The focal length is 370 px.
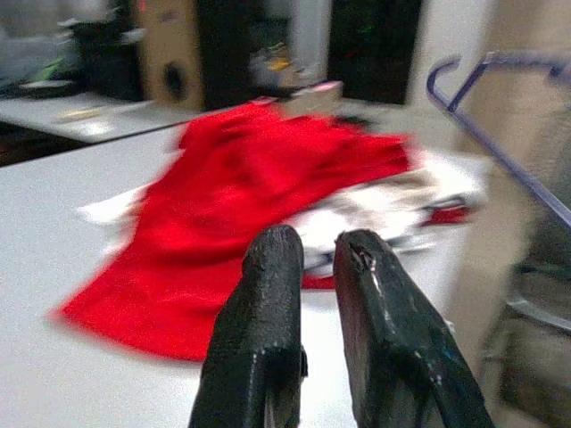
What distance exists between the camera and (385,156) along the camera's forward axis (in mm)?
500

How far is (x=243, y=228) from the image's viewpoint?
1.105 feet

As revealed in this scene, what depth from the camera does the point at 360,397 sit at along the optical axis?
69 mm

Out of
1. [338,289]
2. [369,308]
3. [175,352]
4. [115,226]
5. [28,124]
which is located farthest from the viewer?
[28,124]

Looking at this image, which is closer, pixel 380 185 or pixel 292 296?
pixel 292 296

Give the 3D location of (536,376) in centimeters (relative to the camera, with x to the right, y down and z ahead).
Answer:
(55.6, 35.5, 80.6)

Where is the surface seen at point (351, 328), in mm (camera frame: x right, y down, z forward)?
(14, 23, 76)

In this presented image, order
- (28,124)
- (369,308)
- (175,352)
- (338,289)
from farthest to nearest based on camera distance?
(28,124)
(175,352)
(338,289)
(369,308)

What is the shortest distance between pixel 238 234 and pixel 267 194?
56 mm

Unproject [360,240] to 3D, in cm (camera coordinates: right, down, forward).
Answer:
(1.7, 0.5, 8.4)

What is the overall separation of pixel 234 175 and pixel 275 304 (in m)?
0.33

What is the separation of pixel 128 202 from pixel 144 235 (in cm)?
15.3

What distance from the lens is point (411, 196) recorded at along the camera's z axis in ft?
1.56

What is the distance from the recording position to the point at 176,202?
14.53 inches

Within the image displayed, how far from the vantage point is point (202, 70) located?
39.41 inches

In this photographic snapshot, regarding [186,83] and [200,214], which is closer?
[200,214]

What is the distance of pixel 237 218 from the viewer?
343mm

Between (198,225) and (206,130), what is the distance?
0.12 m

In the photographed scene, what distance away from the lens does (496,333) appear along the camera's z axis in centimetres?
89.0

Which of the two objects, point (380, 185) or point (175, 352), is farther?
point (380, 185)

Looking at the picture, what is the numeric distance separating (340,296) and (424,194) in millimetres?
435

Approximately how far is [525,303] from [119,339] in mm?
931

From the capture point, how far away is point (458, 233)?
463 millimetres
